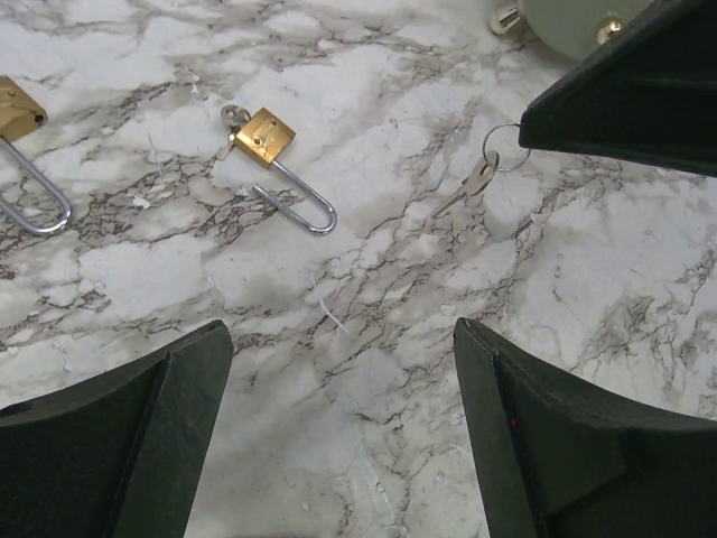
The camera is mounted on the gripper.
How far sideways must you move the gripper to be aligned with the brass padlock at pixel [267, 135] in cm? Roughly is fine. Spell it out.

Left: five centimetres.

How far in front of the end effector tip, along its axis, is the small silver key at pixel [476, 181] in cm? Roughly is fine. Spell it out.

Nineteen centimetres.

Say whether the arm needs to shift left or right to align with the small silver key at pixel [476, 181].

Right.

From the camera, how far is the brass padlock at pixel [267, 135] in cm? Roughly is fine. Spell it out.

Twenty-seven centimetres.

